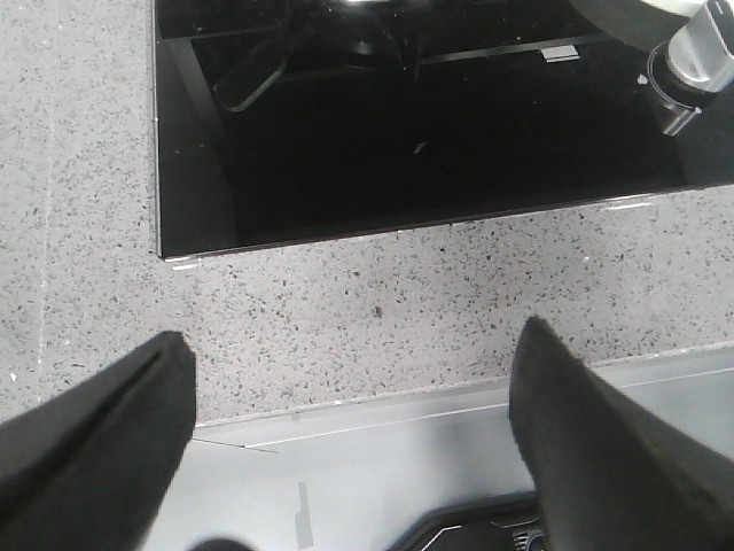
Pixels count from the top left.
How far into the scene is the spot at pixel (x=609, y=126), counting from the camera? It's 32.1 centimetres away.
Depth reading at the spot at pixel (x=711, y=198)? The spot at pixel (x=711, y=198) sits about 30.8 centimetres away.
So how far away from us is the spot at pixel (x=82, y=90) in this picture? 33.5 centimetres, roughly.
Depth to the spot at pixel (x=226, y=123), please. 32.4 centimetres.
For the spot at pixel (x=332, y=185) and the spot at pixel (x=641, y=479), which is farther from the camera? The spot at pixel (x=332, y=185).
40 centimetres — is the spot at pixel (x=546, y=173) closer than that to the camera? Reply YES or NO. YES
